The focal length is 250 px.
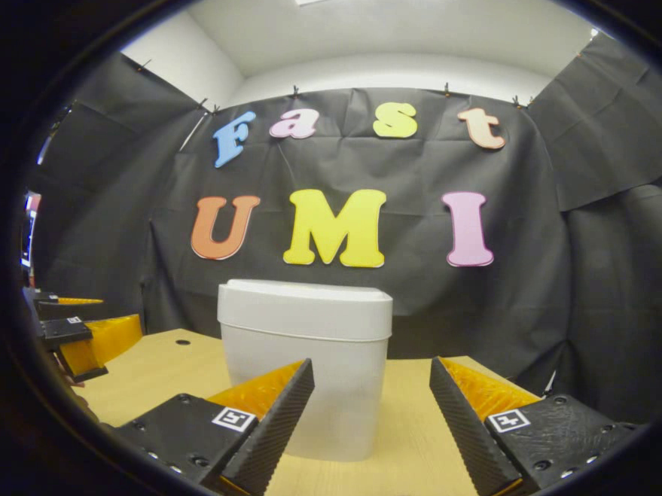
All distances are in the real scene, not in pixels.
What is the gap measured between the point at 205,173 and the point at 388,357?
45.75 inches

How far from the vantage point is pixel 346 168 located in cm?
85.1

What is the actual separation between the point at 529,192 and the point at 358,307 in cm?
87.7

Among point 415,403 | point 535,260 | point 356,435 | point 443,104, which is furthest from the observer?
point 443,104

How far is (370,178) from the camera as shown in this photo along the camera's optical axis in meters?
0.83

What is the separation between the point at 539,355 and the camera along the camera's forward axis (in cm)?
54.6

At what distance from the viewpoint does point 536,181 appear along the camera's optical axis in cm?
63.5

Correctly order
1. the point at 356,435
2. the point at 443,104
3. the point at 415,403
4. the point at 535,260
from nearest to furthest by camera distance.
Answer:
the point at 356,435 → the point at 415,403 → the point at 535,260 → the point at 443,104

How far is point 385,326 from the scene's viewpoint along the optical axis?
0.766 ft

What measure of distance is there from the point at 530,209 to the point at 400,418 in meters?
0.87

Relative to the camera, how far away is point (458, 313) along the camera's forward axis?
0.68m

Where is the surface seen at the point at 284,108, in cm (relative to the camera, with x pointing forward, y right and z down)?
(99.8, -26.9, -77.8)

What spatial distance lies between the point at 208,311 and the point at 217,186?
1.926ft

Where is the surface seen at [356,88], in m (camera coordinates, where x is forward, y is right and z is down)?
(0.938, 0.076, -0.894)

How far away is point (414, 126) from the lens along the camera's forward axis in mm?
841

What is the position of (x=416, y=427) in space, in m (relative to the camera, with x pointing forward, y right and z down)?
(0.318, 0.142, 0.393)

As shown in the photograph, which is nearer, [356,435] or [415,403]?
[356,435]

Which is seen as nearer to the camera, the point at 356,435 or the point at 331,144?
the point at 356,435

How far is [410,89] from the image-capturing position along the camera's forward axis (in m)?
0.88

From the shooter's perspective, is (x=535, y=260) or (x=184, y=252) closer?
(x=535, y=260)

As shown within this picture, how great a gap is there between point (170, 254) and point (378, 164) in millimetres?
957

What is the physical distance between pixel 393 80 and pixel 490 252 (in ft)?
3.59

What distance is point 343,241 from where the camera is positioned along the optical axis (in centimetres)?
79.8
